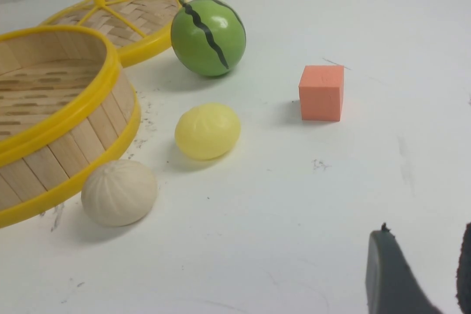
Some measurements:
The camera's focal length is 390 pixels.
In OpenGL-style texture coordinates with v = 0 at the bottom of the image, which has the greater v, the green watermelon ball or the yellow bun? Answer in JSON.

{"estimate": "the green watermelon ball"}

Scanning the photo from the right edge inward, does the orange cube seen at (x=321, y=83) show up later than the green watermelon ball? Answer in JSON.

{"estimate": "no"}

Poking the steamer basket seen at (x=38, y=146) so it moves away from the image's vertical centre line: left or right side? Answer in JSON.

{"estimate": "right"}

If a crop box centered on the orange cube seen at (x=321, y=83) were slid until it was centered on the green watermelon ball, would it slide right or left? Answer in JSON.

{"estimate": "left"}

